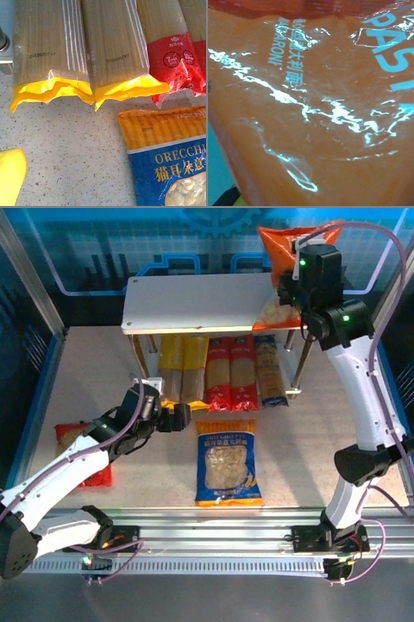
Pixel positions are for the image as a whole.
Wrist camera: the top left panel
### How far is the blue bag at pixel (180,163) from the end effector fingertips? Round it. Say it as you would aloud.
Eighteen centimetres.

